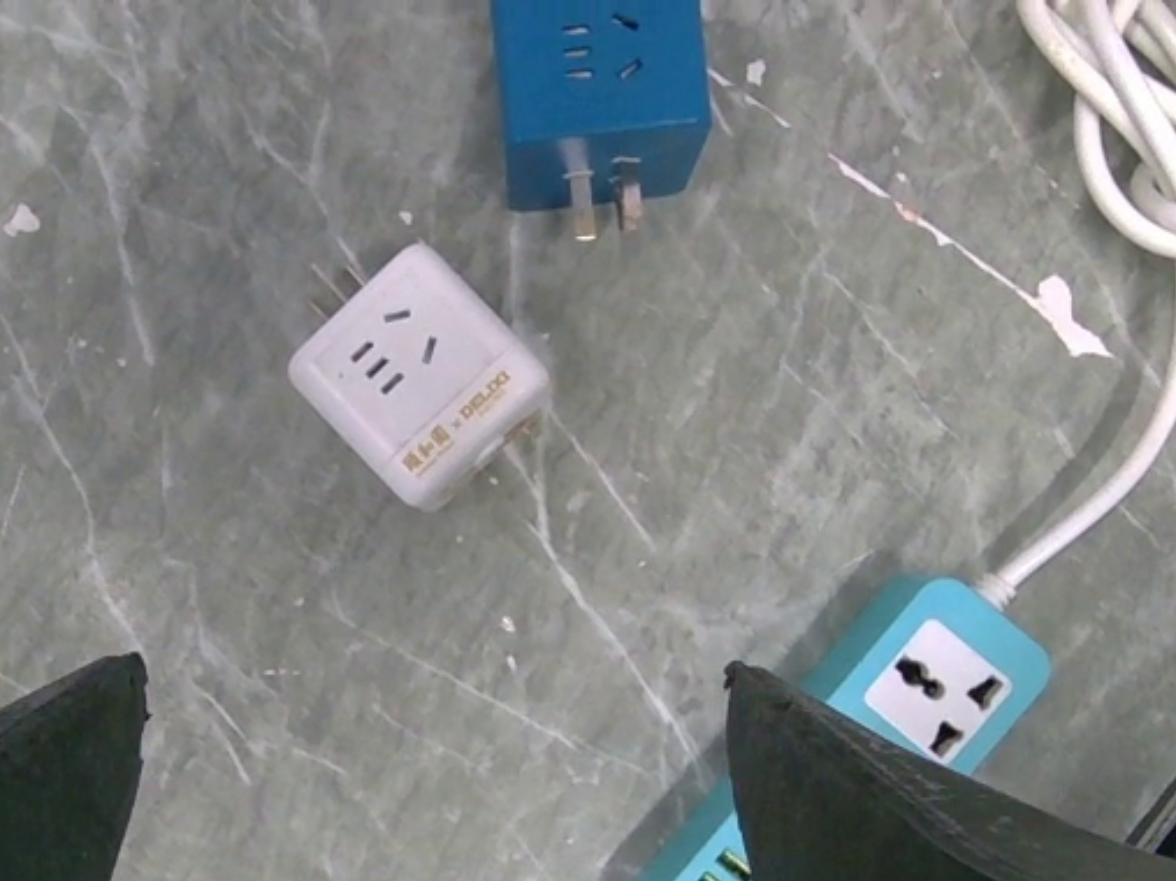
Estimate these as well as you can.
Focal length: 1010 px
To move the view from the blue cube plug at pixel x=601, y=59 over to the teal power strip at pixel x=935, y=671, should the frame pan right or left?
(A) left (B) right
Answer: (B) right
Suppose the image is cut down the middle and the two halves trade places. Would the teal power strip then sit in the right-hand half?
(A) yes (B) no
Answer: (B) no
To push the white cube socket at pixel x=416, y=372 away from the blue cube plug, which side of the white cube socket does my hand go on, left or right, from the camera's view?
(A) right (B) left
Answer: (A) right
